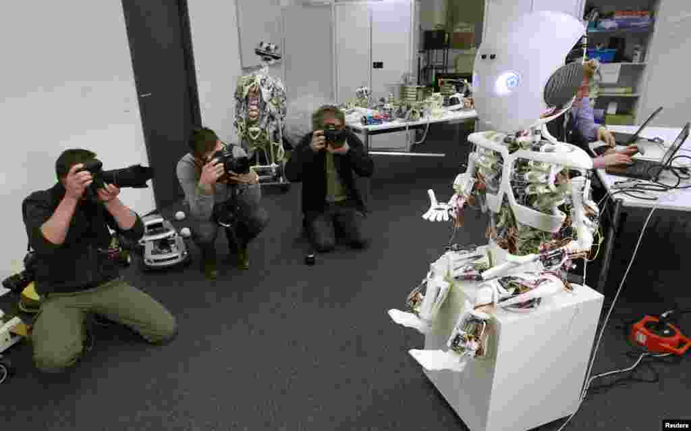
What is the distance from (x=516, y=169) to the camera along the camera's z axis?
1.45m

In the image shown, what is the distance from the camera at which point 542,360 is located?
4.95 ft

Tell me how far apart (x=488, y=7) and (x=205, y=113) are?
11.0 feet

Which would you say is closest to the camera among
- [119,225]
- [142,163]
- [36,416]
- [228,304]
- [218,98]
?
[36,416]

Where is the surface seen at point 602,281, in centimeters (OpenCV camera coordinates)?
(120, 31, 211)

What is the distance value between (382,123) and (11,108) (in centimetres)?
256

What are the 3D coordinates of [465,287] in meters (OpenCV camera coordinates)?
(0.42, 0.25, 1.55)

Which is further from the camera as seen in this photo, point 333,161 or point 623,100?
point 623,100

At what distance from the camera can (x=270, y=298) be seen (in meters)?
2.52

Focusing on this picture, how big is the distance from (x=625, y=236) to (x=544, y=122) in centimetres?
220

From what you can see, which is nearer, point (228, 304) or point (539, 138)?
point (539, 138)

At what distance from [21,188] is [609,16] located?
540cm

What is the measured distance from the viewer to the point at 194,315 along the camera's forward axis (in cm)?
238

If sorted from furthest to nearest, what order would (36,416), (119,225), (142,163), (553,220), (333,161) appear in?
(142,163)
(333,161)
(119,225)
(36,416)
(553,220)

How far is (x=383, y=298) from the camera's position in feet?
8.14

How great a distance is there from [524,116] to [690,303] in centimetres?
185

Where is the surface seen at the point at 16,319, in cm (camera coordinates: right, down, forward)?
(-156, 49, 214)

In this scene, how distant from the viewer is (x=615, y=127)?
3264 millimetres

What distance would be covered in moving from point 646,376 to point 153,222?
107 inches

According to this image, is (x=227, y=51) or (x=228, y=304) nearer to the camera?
(x=228, y=304)

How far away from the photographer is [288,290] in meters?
2.60

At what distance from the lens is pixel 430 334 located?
1.75 meters

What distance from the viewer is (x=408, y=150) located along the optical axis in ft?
18.3
